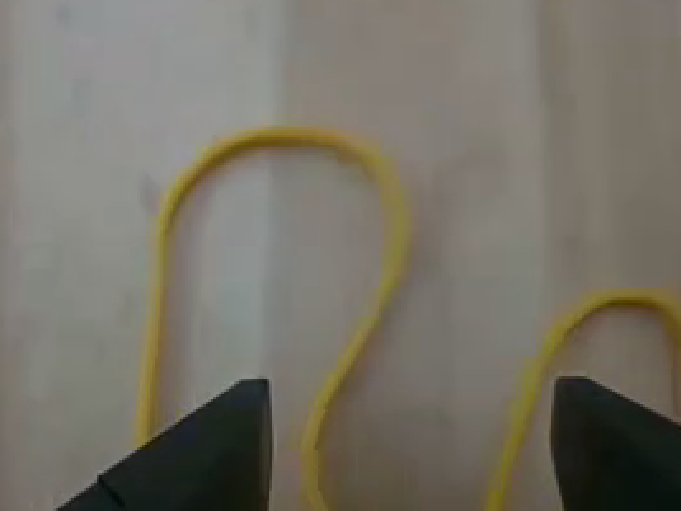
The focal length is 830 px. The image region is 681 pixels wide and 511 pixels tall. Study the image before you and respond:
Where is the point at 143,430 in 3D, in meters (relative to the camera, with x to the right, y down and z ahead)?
(-0.028, 0.025, 0.118)

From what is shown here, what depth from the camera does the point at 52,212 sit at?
123mm

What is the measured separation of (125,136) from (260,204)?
23 mm

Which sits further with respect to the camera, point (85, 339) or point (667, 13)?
point (667, 13)

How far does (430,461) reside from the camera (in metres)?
0.123

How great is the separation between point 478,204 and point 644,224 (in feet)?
0.092

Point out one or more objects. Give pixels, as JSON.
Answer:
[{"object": "thin yellow rubber band", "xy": [339, 377]}]

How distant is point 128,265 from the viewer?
0.404ft

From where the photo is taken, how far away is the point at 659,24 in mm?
143

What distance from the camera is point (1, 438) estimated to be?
11.6 centimetres

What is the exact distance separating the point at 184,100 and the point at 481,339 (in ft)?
0.195

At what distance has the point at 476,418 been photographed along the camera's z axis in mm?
125

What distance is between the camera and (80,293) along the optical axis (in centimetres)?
12.1

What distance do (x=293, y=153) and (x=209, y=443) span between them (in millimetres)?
59

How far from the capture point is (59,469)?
0.381 feet

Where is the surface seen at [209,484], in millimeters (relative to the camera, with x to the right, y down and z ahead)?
(-12, 20, 73)

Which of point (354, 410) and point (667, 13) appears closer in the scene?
point (354, 410)
